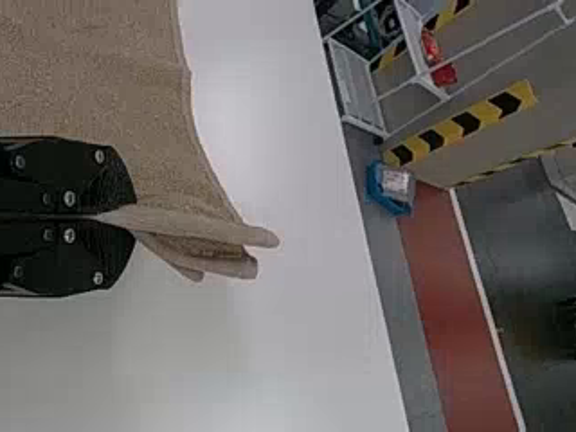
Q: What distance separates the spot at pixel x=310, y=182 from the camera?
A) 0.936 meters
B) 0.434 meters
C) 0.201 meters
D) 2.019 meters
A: B) 0.434 meters
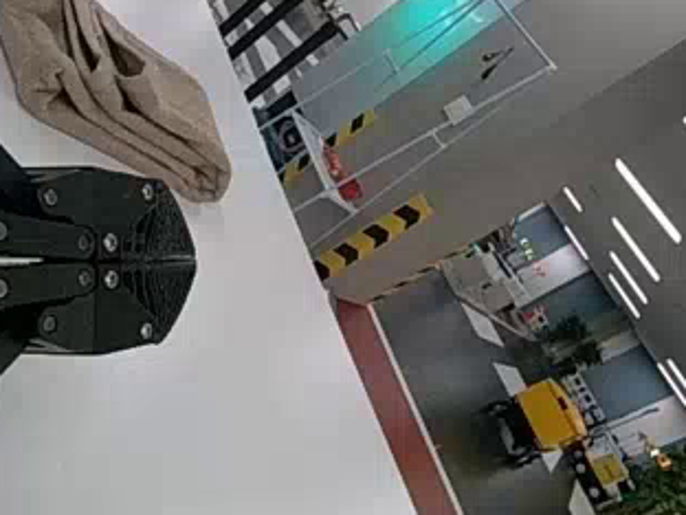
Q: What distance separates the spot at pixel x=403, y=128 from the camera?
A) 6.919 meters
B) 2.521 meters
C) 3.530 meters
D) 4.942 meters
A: B) 2.521 meters
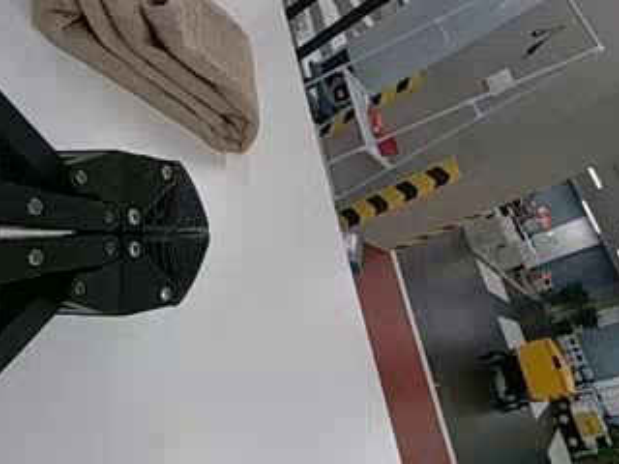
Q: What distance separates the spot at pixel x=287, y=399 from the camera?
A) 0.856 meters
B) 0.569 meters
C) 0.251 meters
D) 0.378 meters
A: D) 0.378 meters
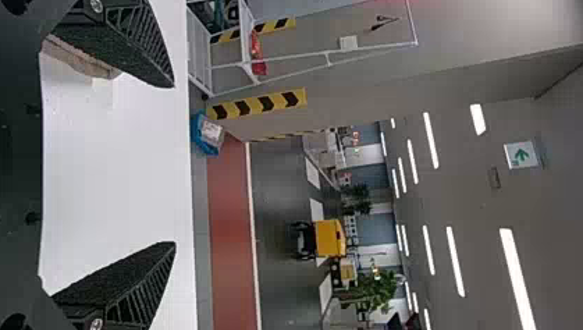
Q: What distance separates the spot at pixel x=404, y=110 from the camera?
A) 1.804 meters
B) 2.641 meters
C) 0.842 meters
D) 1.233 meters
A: B) 2.641 meters
